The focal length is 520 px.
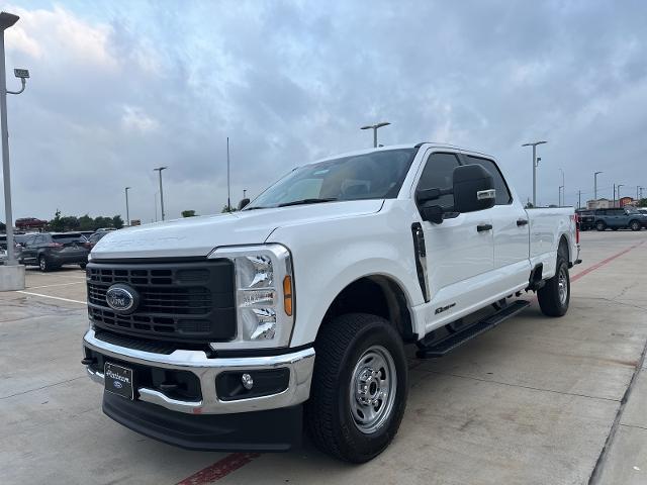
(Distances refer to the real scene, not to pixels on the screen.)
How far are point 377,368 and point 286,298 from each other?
927 mm

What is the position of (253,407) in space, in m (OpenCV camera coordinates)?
(-0.35, 0.82, 2.58)

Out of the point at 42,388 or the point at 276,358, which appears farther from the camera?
the point at 42,388

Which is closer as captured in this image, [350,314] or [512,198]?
[350,314]

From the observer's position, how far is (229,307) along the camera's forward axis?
2596 millimetres

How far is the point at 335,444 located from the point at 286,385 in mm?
519

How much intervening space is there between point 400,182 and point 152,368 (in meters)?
2.12

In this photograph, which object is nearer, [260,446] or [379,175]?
[260,446]

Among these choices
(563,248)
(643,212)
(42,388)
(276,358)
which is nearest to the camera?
(276,358)

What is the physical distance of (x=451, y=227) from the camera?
3.98m

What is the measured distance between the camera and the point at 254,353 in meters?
2.59

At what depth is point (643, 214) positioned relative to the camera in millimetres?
36312

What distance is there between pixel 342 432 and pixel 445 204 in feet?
7.01

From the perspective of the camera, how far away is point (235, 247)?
2631 mm

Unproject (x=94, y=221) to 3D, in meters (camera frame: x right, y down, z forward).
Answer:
(-31.47, -2.85, 71.62)

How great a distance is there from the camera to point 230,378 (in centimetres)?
260

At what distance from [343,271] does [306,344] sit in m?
0.47

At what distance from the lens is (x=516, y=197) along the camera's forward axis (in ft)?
18.7

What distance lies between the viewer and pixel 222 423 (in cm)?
266

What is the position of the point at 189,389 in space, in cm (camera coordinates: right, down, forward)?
(-69, 75, 267)

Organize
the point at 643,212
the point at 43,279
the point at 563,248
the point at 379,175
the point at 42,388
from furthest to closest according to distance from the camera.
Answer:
the point at 643,212 > the point at 43,279 > the point at 563,248 > the point at 42,388 > the point at 379,175

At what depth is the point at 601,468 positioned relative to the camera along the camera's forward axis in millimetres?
2932

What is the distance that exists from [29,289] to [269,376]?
1298 cm
